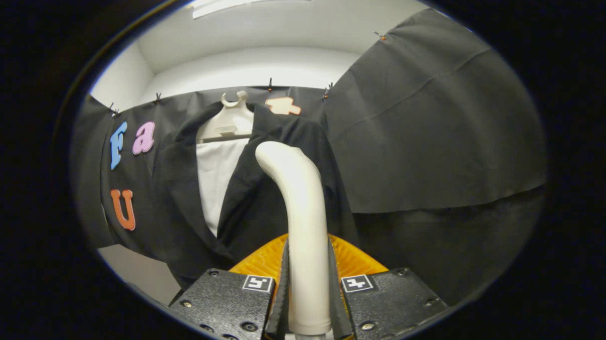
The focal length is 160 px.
Which is at less depth: the cream-white garment steamer at pixel (300,208) or the black jacket at pixel (257,198)?
A) the cream-white garment steamer B) the black jacket
A

Let me know the depth of the surface at (341,184).
A) 20.1 centimeters B) 29.9 centimeters
B

Tell me the distance between the camera and the white shirt at pixel (217,178).
A) 26.2 centimeters B) 14.5 centimeters C) 47.1 centimeters
A

Camera distance of the surface at (373,207)?
A) 107.4 centimeters B) 50.2 centimeters
B

How far is the surface at (342,107) from where the picture was taken?
A) 21.6 centimeters B) 39.3 centimeters C) 71.7 centimeters
C

Which one is more in the foreground, the surface at (421,220) or the surface at (211,185)?
A) the surface at (421,220) B) the surface at (211,185)
B

How far does the camera sit from the surface at (440,148)?
A) 28.7 centimeters B) 7.1 centimeters C) 14.3 centimeters D) 3.5 centimeters
A

Quick one: depth of the surface at (300,209)?
A) 12.0 centimeters B) 49.2 centimeters C) 99.4 centimeters D) 24.3 centimeters
A

